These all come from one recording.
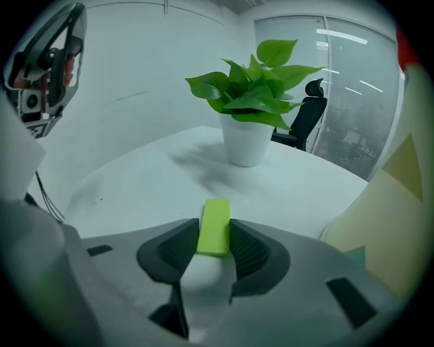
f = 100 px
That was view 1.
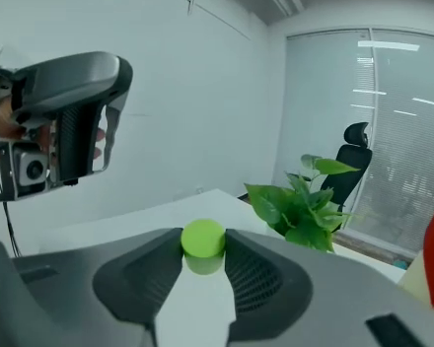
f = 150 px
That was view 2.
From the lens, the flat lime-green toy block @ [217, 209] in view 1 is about 116 millimeters away.
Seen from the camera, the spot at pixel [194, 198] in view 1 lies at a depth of 145 millimeters.
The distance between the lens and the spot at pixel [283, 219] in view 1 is 107 millimeters.
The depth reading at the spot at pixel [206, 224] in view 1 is 105 millimeters.
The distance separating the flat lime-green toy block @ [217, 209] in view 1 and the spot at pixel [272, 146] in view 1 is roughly 251 millimeters.
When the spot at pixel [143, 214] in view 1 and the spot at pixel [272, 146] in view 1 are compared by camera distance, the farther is the spot at pixel [272, 146] in view 1.
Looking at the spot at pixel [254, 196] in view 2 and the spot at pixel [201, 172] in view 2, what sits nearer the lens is the spot at pixel [254, 196] in view 2.
